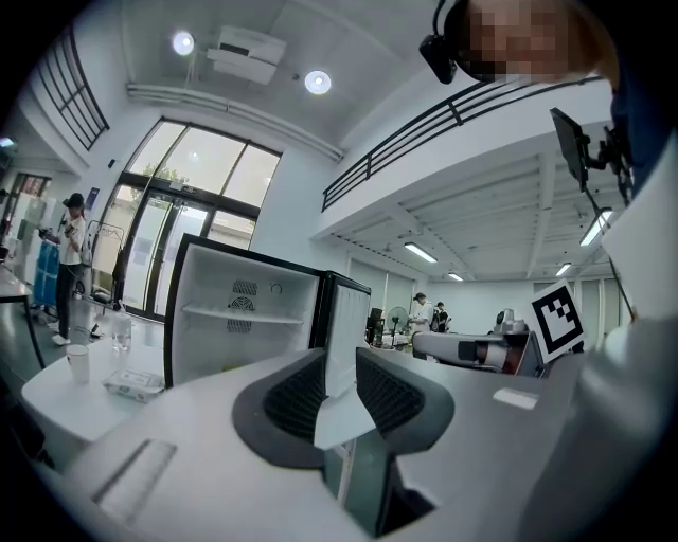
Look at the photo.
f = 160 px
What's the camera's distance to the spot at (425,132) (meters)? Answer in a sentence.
The z-distance from the camera to the spot at (425,132) is 1.49 m.
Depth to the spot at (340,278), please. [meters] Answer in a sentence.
The spot at (340,278) is at a depth of 0.52 m.
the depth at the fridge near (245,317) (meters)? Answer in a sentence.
The distance between the camera and the fridge near (245,317) comes out to 0.40 m.
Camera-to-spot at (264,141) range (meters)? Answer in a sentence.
The camera is separated from the spot at (264,141) by 3.08 m.
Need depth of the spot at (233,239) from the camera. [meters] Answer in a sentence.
The spot at (233,239) is at a depth of 2.91 m.
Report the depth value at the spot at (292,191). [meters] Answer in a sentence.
Seen from the camera, the spot at (292,191) lies at a depth of 3.33 m.
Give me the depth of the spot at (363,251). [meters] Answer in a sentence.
The camera sees the spot at (363,251) at a depth of 4.30 m.
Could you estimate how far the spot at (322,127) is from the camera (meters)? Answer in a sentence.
The spot at (322,127) has a depth from the camera of 3.23 m.
